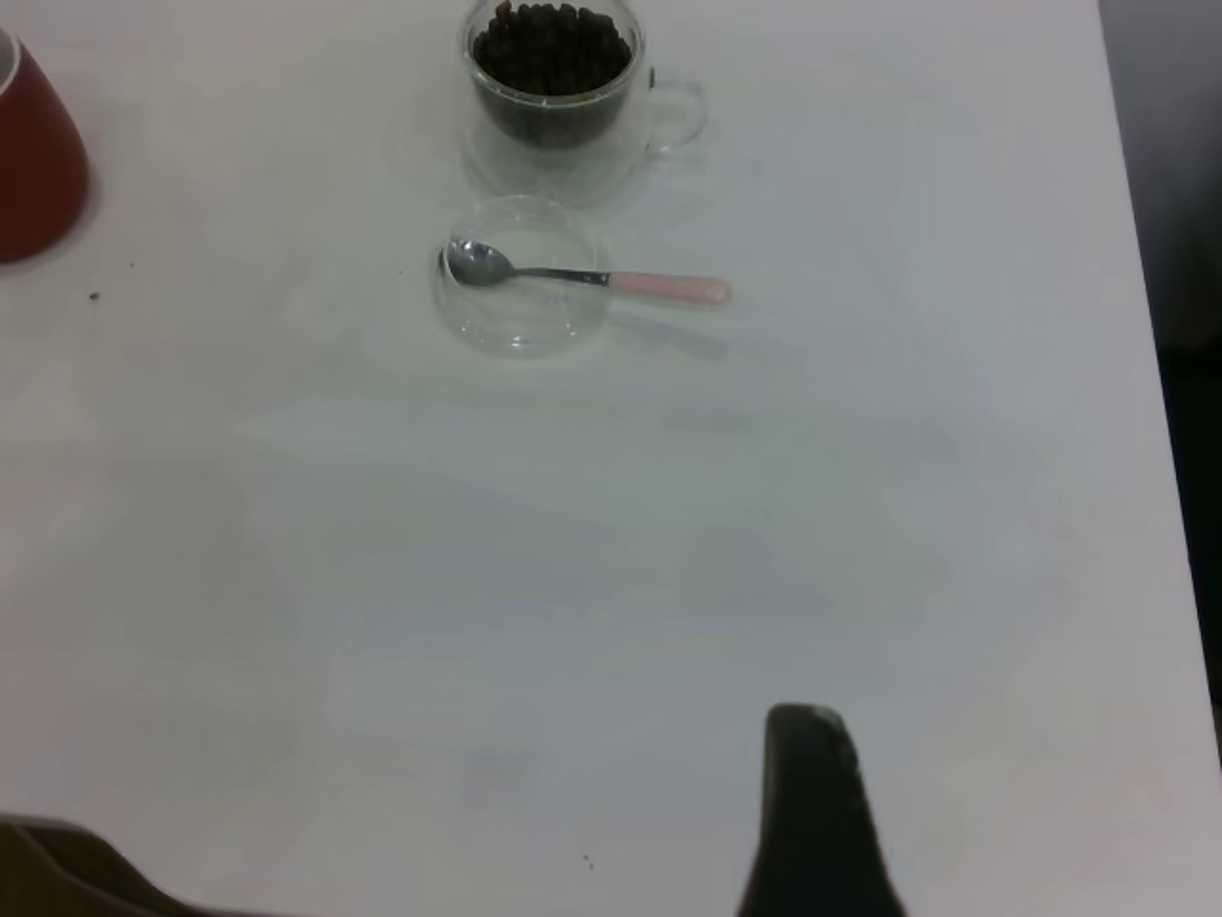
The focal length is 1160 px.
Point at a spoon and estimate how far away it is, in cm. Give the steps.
Position in the image: (478, 266)
Endpoints: (448, 259), (725, 302)
Span in the image = √((725 − 448)² + (302 − 259)²) = 280 px
Real span ≈ 14.2 cm
Depth = focal length × real span ÷ span in the image = 1160 × 14.2 ÷ 280 = 58.8 cm
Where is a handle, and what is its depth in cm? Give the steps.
Position in the image: (701, 291)
Endpoints: (607, 284), (729, 292)
Span in the image = √((729 − 607)² + (292 − 284)²) = 122 px
Real span ≈ 6.1 cm
Depth = focal length × real span ÷ span in the image = 1160 × 6.1 ÷ 122 = 58.0 cm
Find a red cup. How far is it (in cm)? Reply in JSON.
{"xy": [44, 163], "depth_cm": 54.2}
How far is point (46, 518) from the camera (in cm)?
51.5
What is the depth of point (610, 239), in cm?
60.4
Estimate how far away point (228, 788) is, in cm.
46.2
